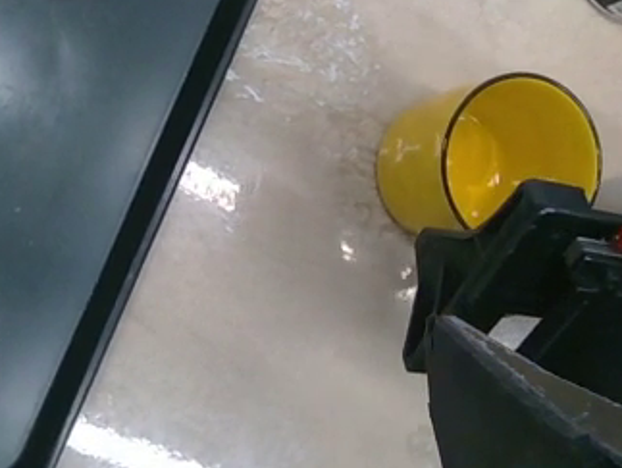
The black tray at (x=99, y=126) and the spot at pixel (x=191, y=195) are six centimetres apart.
As for the spot at pixel (x=465, y=359) and the spot at pixel (x=118, y=232), the farther away is the spot at pixel (x=118, y=232).
The distance from the camera to the spot at pixel (x=555, y=89) is thirty-seven centimetres.
The black tray at (x=99, y=126) is at a depth of thirty-eight centimetres.
The scene depth at the spot at pixel (x=64, y=318) is thirty-eight centimetres.
The Euclidean distance from the spot at pixel (x=414, y=56) to the spot at pixel (x=118, y=232) measures twenty centimetres.
In camera coordinates, the spot at pixel (x=191, y=195) has a depth of forty centimetres.
The distance from the spot at pixel (x=60, y=124) to the spot at pixel (x=465, y=359) is thirty centimetres.
